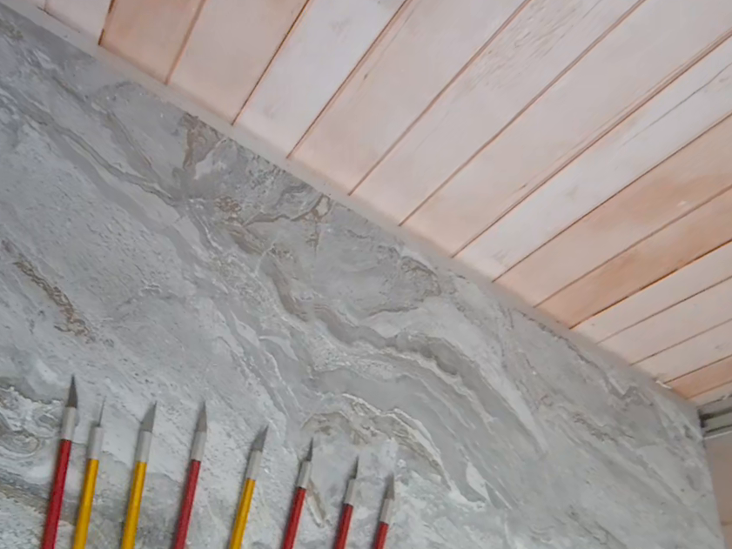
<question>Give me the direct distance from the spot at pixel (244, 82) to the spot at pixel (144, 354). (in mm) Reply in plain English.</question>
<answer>The spot at pixel (144, 354) lies at a distance from the spot at pixel (244, 82) of about 270 millimeters.</answer>
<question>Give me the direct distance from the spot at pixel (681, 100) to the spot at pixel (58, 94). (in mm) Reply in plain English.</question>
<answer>The spot at pixel (58, 94) lies at a distance from the spot at pixel (681, 100) of about 512 millimeters.</answer>
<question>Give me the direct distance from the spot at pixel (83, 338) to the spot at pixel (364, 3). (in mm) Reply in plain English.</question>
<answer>The spot at pixel (364, 3) lies at a distance from the spot at pixel (83, 338) of about 331 millimeters.</answer>
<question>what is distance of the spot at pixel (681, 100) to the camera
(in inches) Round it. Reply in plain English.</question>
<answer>Seen from the camera, the spot at pixel (681, 100) lies at a depth of 23 inches.</answer>
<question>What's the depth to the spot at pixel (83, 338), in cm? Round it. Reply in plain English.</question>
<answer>Relative to the camera, the spot at pixel (83, 338) sits at a depth of 37 centimeters.</answer>
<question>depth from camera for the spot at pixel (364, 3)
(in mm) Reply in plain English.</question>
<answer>Relative to the camera, the spot at pixel (364, 3) sits at a depth of 509 millimeters.</answer>
